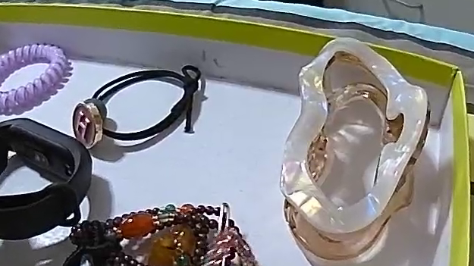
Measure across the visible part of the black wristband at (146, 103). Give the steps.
Physical span ≈ 5.4 cm
Edges: (73, 116), (194, 96)
Span in pixels = √((194 − 73)² + (116 − 96)²) = 123 px
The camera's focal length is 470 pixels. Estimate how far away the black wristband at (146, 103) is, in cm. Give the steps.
Depth = focal length × physical span / span in pixels = 470 × 5.4 / 123 = 20.6 cm
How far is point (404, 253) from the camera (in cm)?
16.0
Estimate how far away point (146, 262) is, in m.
0.15
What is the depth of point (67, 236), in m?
0.17
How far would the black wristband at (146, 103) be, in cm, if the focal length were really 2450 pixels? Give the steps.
Depth = focal length × physical span / span in pixels = 2450 × 5.4 / 123 = 107.6 cm
